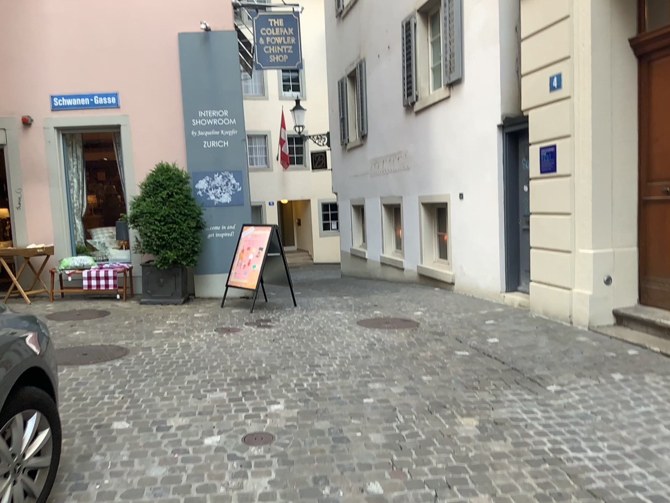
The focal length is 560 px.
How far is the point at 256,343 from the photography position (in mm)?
4918

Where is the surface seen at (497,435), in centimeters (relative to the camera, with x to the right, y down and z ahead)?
(94, 102, 311)

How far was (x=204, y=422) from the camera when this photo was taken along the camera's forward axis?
10.6 feet

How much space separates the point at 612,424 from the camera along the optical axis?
3.27 metres

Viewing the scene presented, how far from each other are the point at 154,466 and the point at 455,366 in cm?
241

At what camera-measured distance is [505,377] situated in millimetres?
4051

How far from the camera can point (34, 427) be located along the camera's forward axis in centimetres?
230

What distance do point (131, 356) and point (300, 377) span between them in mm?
1465

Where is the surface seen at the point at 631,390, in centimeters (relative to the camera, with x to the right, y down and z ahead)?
(204, 94, 376)

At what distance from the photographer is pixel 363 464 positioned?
2781mm

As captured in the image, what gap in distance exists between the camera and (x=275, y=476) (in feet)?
8.66

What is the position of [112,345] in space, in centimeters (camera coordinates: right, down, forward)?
(-185, 80, 476)

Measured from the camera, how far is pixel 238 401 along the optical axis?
357 centimetres

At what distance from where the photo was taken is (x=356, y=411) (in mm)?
3414
